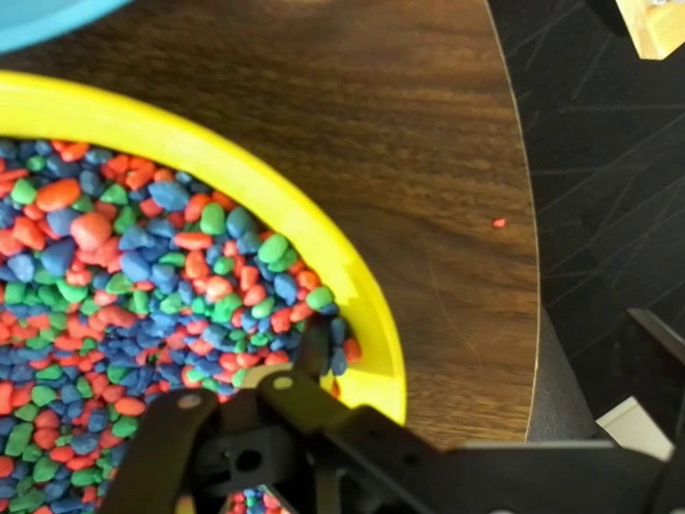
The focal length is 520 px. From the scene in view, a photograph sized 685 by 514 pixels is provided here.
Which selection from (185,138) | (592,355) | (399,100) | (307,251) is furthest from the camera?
(592,355)

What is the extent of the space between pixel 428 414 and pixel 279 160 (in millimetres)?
131

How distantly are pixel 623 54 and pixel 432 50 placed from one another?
130.5cm

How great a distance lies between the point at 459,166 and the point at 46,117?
129 millimetres

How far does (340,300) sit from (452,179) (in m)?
0.066

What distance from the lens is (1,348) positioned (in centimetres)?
17.4

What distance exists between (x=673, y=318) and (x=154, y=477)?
1871 mm

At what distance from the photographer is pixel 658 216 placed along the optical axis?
4.723 ft

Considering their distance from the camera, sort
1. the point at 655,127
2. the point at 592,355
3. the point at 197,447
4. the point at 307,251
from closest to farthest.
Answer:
1. the point at 197,447
2. the point at 307,251
3. the point at 655,127
4. the point at 592,355

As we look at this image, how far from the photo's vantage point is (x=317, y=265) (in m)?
0.159

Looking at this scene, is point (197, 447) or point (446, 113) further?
point (446, 113)

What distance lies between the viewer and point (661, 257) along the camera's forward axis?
1497mm

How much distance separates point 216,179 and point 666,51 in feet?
1.571

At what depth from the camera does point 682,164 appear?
1388mm

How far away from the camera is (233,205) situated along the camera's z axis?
0.510 ft

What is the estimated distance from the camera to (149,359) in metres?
0.180

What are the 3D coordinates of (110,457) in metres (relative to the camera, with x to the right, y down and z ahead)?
(-0.080, 0.069, 0.186)

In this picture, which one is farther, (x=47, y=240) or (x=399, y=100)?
(x=399, y=100)

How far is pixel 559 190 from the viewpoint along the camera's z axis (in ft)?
4.418

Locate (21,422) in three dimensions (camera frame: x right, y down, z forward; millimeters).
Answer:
(-106, 55, 181)

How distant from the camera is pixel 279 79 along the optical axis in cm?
16.8

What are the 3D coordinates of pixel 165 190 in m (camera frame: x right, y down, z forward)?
(-0.048, -0.018, 0.148)

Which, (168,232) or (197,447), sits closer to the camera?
(197,447)
